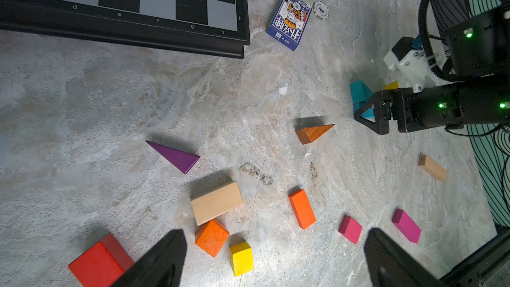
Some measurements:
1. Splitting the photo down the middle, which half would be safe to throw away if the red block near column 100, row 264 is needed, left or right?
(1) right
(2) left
1
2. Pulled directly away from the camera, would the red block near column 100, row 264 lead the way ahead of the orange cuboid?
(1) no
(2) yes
1
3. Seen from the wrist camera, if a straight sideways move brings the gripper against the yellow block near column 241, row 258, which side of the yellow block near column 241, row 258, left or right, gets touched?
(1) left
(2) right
2
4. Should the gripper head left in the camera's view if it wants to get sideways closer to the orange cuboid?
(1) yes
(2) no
2
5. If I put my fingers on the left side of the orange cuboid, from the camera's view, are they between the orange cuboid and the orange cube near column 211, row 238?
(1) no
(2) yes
2
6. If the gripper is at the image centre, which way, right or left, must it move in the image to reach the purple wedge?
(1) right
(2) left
2
